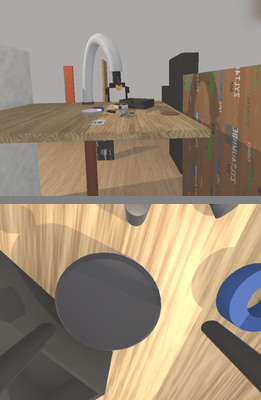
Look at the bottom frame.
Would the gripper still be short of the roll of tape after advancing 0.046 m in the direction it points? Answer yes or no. No
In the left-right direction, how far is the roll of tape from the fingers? Right 0.097 m
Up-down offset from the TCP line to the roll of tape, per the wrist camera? Up 0.011 m
